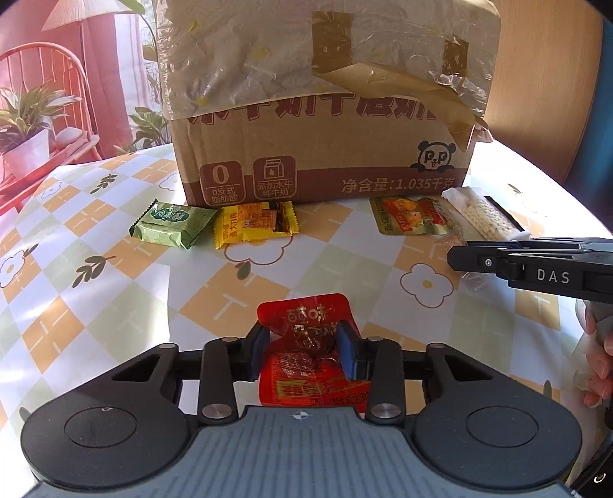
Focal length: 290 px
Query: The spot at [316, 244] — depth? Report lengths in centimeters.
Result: 23 centimeters.
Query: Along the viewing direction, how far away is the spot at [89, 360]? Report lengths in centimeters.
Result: 14 centimeters.
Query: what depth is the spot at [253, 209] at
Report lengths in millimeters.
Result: 233 millimeters.
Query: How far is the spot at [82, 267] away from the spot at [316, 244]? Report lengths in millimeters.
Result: 210 millimeters.
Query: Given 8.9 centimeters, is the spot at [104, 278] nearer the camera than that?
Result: No.
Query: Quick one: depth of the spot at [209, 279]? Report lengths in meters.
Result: 0.20 meters.
